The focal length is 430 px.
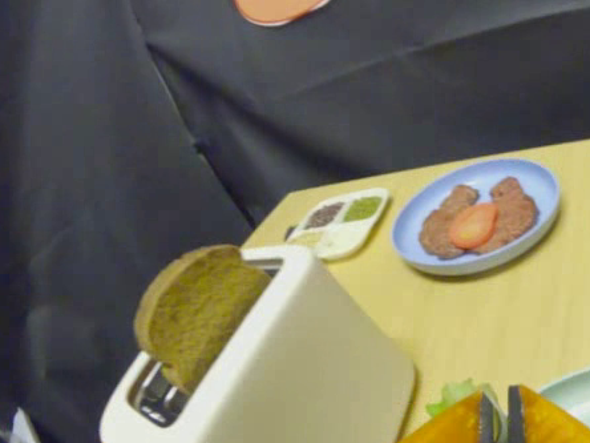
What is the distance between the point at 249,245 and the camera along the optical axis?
31.61 inches

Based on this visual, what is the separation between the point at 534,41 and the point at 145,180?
868 mm

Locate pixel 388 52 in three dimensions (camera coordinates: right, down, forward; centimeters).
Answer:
(14.4, -34.6, 70.9)

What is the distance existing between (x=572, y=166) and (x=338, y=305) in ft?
1.352

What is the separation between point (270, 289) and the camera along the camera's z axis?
0.876 feet

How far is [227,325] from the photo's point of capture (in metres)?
0.255

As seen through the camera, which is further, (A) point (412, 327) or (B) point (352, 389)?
(A) point (412, 327)

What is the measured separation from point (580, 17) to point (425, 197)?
1.347ft

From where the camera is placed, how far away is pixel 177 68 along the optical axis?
3.101 ft

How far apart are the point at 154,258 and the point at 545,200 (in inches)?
33.37

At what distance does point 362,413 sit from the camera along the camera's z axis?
27.3 centimetres

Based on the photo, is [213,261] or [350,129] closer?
[213,261]

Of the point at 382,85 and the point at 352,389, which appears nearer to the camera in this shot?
the point at 352,389

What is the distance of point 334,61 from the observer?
774 mm

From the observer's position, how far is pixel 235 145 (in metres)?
1.014

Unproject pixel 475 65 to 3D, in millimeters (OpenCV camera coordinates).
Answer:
(283, -306, 635)

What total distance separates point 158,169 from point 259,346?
842 mm

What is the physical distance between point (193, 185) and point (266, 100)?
11.83 inches

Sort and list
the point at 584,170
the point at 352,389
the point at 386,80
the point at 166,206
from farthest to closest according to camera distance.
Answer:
the point at 166,206, the point at 386,80, the point at 584,170, the point at 352,389

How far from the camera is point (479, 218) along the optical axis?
1.445ft

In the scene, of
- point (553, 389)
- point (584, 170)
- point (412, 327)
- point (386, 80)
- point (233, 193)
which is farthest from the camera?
point (233, 193)

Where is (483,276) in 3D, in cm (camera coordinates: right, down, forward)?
(19.0, 6.6, 40.6)

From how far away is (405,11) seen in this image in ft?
2.125
